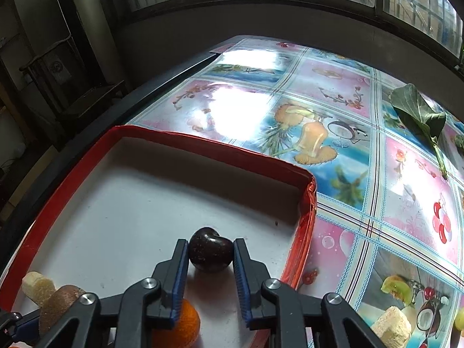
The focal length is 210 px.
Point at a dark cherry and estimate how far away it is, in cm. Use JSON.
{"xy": [211, 254], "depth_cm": 10.5}
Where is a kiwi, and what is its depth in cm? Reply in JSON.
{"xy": [59, 303], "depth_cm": 8.2}
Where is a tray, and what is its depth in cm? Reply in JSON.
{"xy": [212, 148], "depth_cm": 15.5}
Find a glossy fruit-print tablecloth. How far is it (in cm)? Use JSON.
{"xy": [361, 141], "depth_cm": 16.6}
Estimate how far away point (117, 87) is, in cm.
106.2
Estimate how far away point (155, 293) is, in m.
0.071
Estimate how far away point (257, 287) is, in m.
0.074
